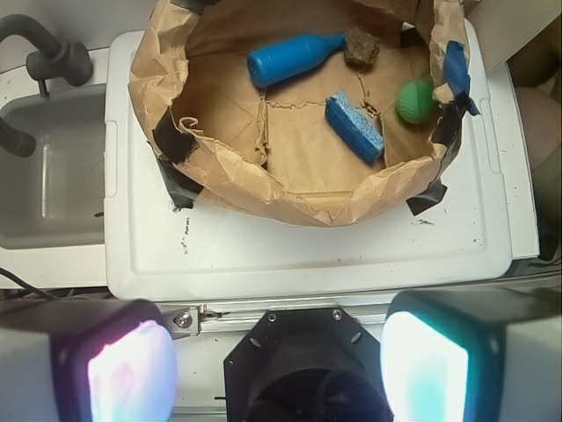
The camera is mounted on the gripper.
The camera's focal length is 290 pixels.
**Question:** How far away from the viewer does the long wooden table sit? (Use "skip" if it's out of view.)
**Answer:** skip

**Question:** How far back from the lens is the point at (469, 275)?
**Answer:** Roughly 27.7 centimeters from the viewpoint.

